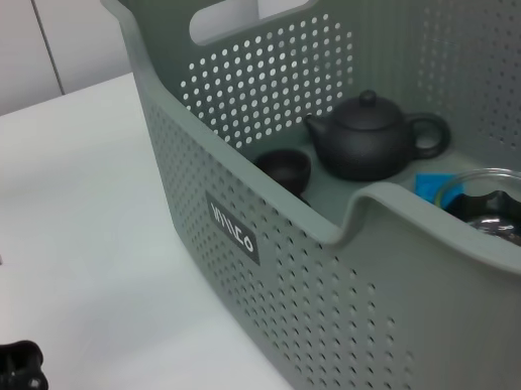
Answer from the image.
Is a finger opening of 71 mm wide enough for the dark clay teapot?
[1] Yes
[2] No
2
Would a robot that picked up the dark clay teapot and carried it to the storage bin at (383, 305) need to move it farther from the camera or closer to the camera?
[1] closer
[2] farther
1
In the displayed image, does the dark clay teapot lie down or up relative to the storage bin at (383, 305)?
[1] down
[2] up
2
